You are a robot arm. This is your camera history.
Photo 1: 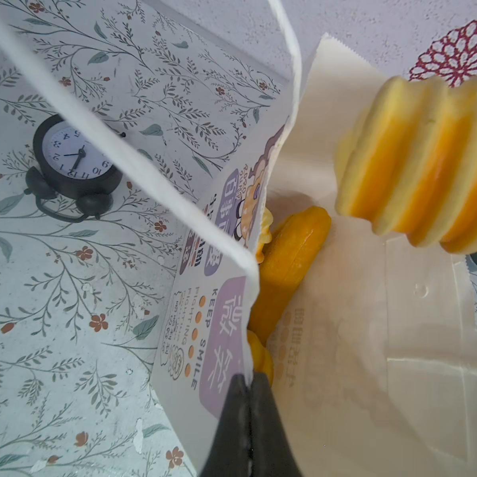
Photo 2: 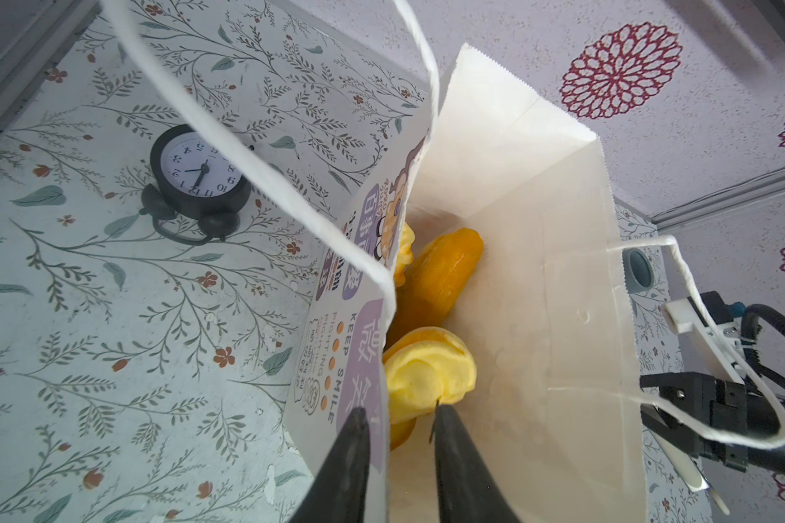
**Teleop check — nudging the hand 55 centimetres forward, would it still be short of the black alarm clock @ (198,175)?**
No

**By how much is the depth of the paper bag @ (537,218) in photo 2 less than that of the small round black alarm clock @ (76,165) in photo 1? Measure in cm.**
8.4 centimetres

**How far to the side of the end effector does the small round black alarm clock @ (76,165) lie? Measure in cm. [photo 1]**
19.4 centimetres to the left

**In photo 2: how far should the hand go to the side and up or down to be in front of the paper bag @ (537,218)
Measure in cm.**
9.7 centimetres to the right; 1.0 centimetres up

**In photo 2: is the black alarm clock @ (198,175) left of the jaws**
Yes

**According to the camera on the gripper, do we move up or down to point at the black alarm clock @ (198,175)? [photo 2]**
Up

